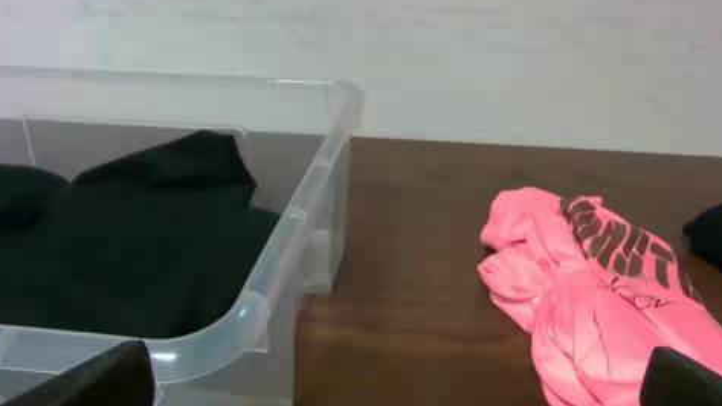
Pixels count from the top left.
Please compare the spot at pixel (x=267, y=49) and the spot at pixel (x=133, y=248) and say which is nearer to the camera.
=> The spot at pixel (x=133, y=248) is closer to the camera.
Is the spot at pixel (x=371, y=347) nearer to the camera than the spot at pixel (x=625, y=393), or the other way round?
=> I'd say the spot at pixel (x=625, y=393).
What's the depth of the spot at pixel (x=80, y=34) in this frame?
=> 620 millimeters or so.
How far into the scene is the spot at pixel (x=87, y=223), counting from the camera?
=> Its depth is about 343 millimeters.
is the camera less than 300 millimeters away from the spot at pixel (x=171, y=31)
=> no
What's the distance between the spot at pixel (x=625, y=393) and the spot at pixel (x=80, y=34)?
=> 676 millimeters or so.
